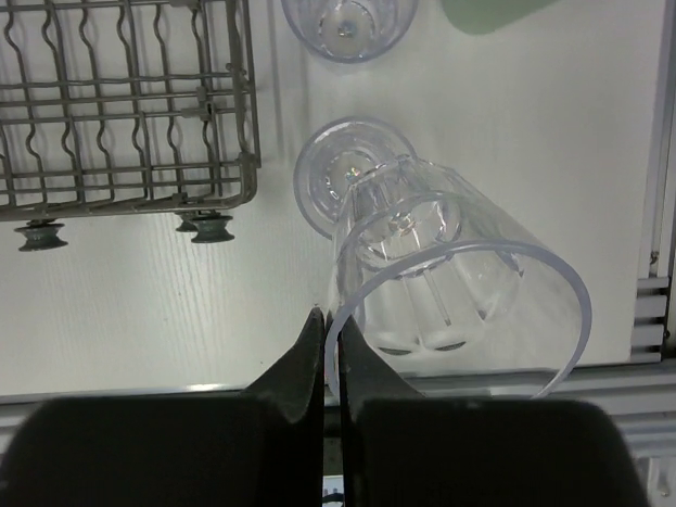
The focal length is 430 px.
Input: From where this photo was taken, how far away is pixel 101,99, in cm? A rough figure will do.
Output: I'd say 34 centimeters.
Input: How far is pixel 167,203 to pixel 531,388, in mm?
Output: Roughly 363 millimeters in a straight line.
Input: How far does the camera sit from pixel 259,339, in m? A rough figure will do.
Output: Looks like 0.39 meters.
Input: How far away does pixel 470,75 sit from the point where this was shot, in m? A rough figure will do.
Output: Its depth is about 0.35 meters.
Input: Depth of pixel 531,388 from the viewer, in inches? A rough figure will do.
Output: Roughly 16 inches.
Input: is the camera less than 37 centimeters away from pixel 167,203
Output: Yes
